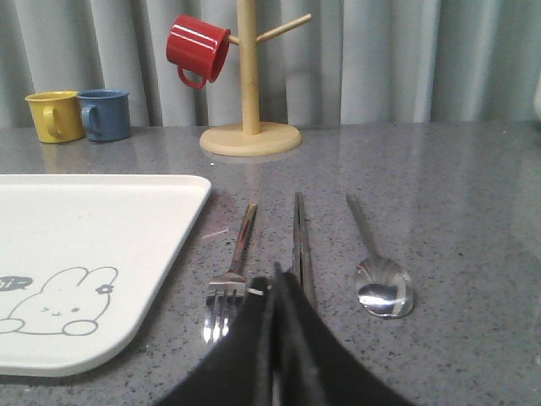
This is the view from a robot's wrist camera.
The spot at pixel (378, 257) is how far from the camera, in m?
about 0.309 meters

does the spot at pixel (184, 227) exceed 0.2 meters in distance from the camera
yes

Given 0.4 meters, is the spot at pixel (299, 152) nearer the camera than that?
no

Need the closer of the spot at pixel (373, 316) and the spot at pixel (336, 139) to the camera.
the spot at pixel (373, 316)

How far apart are the spot at pixel (336, 139) and the spot at pixel (299, 152) in real space, point to point, in m?
about 0.084 meters

Estimate, in the real 3D scene, the distance from the spot at pixel (184, 227) to the spot at pixel (265, 143). [m]
about 0.260 meters

Checking: how far is the spot at pixel (146, 183) from my camera right now, in m?
about 0.448 meters

What's the distance from my viewpoint to the spot at pixel (265, 143), in m?
about 0.566 meters

